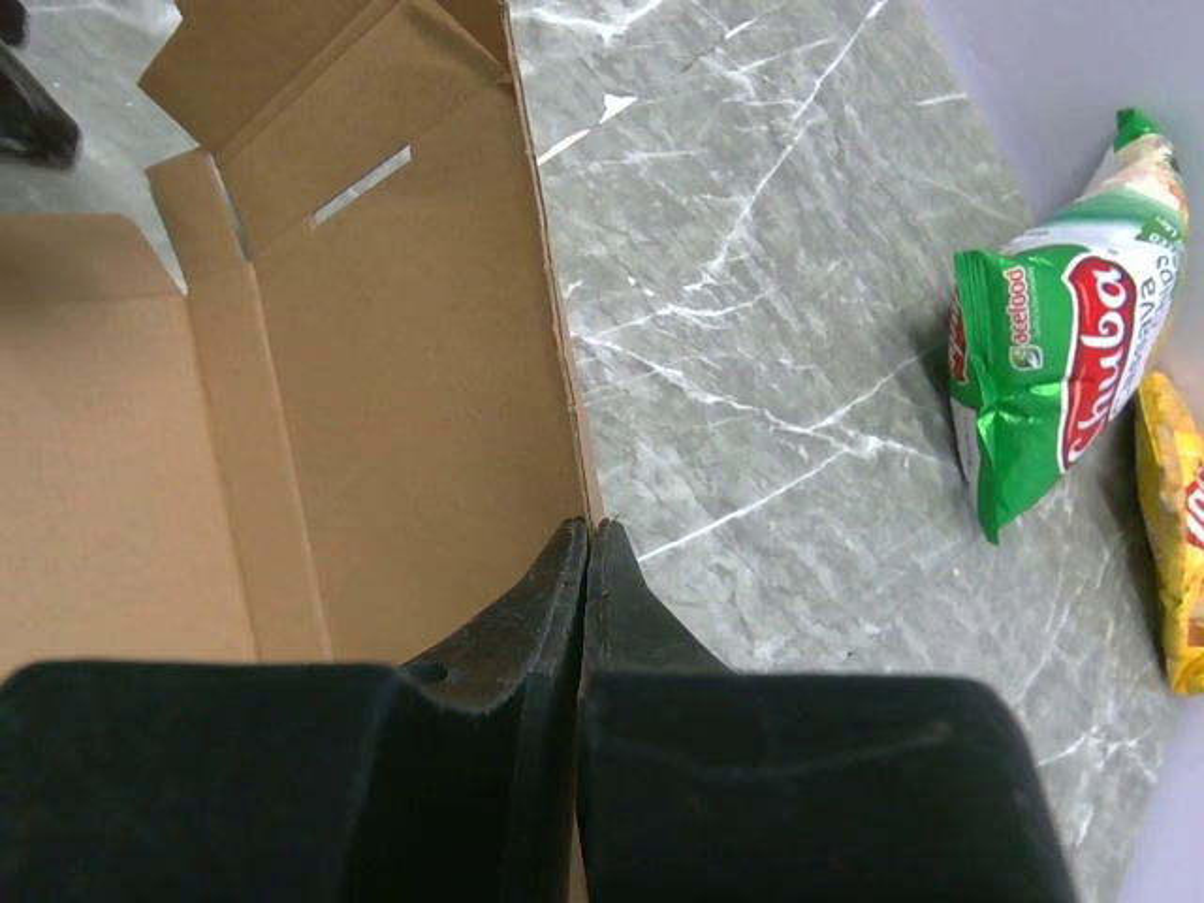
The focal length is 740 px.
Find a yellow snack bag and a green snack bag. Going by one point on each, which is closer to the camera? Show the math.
Yellow snack bag: pixel (1169, 433), depth ≈ 53.5 cm
Green snack bag: pixel (1060, 315), depth ≈ 38.0 cm
Compare the depths: 38.0 < 53.5
Answer: green snack bag
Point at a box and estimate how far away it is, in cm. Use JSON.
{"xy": [303, 459], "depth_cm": 25.2}
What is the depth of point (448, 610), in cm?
22.1
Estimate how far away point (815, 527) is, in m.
0.398
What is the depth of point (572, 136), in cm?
35.0
